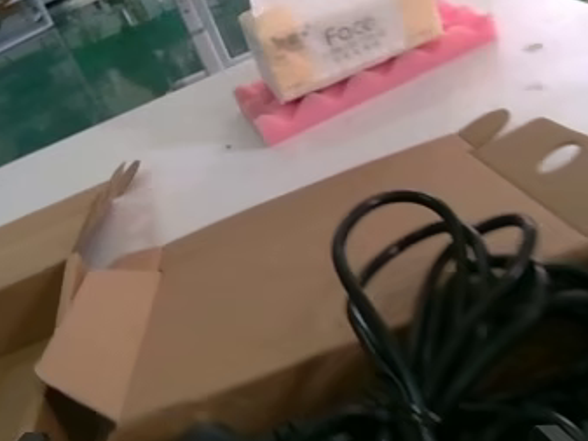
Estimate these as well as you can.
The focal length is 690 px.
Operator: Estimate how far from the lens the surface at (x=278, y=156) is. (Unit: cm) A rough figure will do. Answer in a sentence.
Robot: The distance from the camera to the surface at (x=278, y=156) is 59 cm.
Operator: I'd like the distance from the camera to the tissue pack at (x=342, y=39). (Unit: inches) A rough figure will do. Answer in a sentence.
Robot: The z-distance from the camera to the tissue pack at (x=342, y=39) is 23 in.
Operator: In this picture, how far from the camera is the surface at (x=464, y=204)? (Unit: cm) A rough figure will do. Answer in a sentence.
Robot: From the lens, the surface at (x=464, y=204) is about 39 cm away.
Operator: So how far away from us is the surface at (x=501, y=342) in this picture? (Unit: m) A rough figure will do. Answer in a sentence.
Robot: The camera sees the surface at (x=501, y=342) at a depth of 0.26 m.
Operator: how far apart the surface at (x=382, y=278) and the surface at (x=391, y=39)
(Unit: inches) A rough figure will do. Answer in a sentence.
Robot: A string stretched from the surface at (x=382, y=278) to the surface at (x=391, y=39) would measure 12 in.
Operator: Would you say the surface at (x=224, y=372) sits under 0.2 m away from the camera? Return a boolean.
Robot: false
